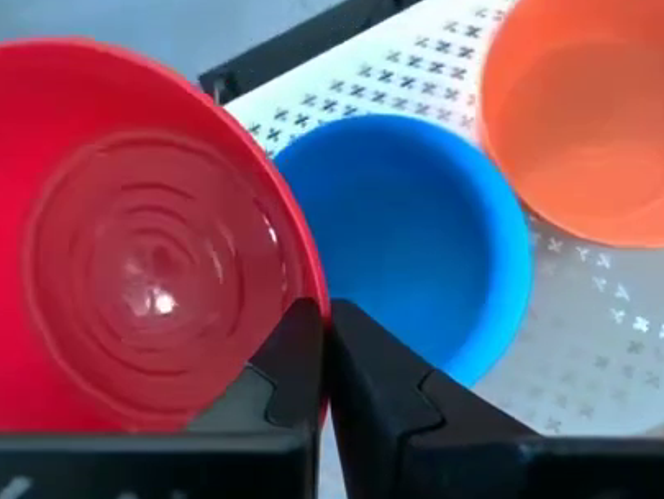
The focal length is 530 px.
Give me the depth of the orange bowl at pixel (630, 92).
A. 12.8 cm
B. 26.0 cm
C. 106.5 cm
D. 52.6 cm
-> B. 26.0 cm
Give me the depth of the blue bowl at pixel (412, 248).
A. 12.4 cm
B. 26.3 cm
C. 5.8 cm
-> B. 26.3 cm
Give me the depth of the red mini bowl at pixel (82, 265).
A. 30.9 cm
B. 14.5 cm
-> B. 14.5 cm
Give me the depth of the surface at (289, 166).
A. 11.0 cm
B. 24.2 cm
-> B. 24.2 cm
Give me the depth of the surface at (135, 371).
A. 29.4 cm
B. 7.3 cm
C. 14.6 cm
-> C. 14.6 cm
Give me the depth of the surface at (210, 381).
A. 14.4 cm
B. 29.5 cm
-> A. 14.4 cm
